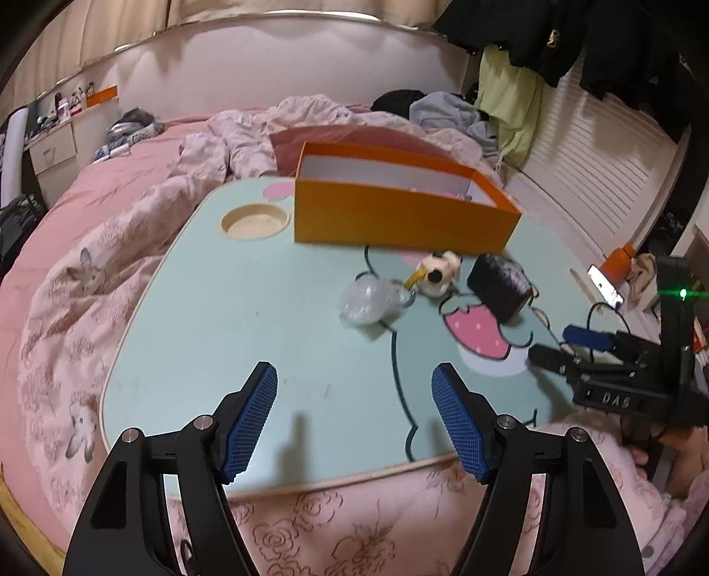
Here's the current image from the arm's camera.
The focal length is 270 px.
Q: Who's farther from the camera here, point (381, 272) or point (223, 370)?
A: point (381, 272)
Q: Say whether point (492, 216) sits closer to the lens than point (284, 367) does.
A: No.
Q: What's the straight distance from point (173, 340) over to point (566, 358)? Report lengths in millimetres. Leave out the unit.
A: 285
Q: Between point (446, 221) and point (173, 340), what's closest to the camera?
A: point (173, 340)
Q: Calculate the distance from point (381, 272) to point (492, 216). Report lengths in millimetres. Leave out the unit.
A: 133
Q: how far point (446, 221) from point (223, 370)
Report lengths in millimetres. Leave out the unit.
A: 232
